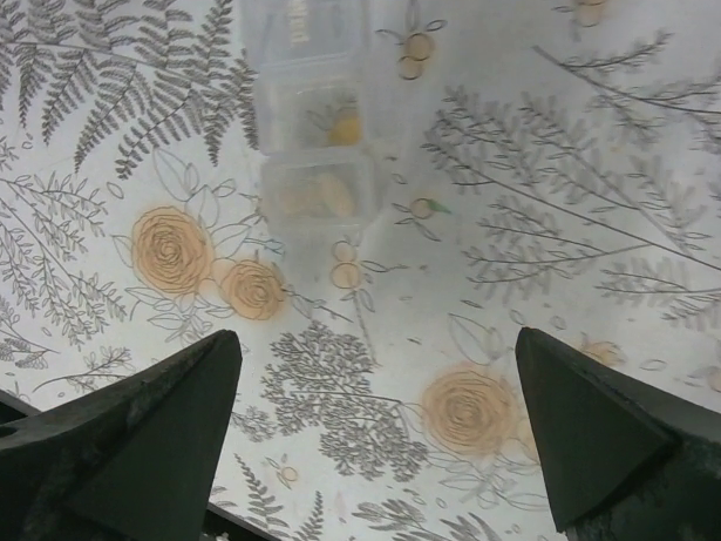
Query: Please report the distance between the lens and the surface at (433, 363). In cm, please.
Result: About 21.1 centimeters
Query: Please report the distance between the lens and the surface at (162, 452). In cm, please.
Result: About 9.9 centimeters
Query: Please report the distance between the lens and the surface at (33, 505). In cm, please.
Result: About 6.3 centimeters
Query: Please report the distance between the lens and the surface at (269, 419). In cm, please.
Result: About 23.5 centimeters
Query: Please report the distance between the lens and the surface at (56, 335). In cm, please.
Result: About 25.2 centimeters
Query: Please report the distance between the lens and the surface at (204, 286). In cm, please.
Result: About 22.7 centimeters
